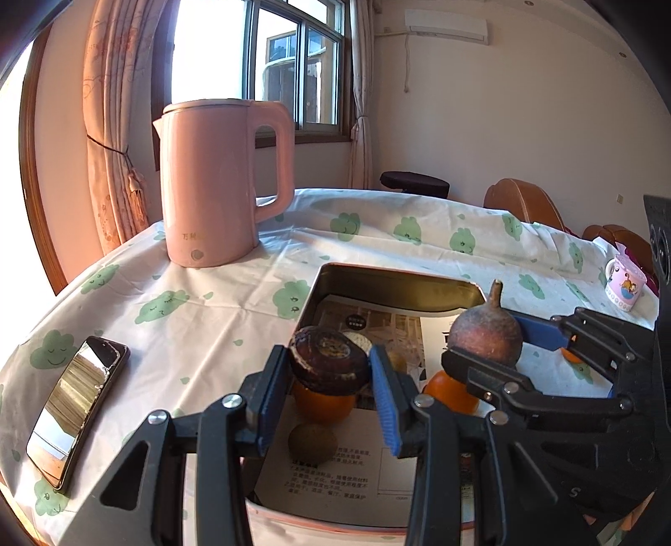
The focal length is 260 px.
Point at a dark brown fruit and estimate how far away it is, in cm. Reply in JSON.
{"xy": [327, 363], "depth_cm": 10.8}
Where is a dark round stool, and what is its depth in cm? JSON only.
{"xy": [418, 185], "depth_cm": 180.1}
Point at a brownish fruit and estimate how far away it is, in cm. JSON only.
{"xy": [313, 444], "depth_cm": 11.9}
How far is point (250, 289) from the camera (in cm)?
26.6
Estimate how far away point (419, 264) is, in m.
0.315
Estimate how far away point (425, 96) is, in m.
1.787
